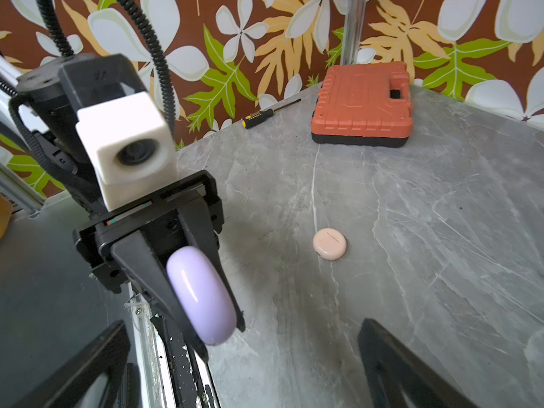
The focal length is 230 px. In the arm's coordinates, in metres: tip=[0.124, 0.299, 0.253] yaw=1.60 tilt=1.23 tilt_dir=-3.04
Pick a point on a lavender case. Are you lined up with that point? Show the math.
Lavender case: at (200, 293)
Where the gripper would land if lowered vertically: (283, 400)
Gap right in the image ≈ -0.020 m
Gap up in the image ≈ 0.019 m
Image right, in the arm's axes = (cos(yaw), sin(yaw)) = (cos(1.60), sin(1.60)) = (-0.029, 1.000)
Image up, in the arm's axes = (-sin(yaw), cos(yaw)) = (-1.000, -0.029)
Move = gap right * image right + gap up * image up = -0.020 * (-0.029, 1.000) + 0.019 * (-1.000, -0.029) = (-0.018, -0.021) m
Goal = tip + move = (0.124, 0.299) + (-0.018, -0.021) = (0.106, 0.278) m
Distance to move = sqrt((-0.018)^2 + (-0.021)^2) = 0.028 m
Lined up (within 0.02 m)? 0.028 >= 0.02, so no
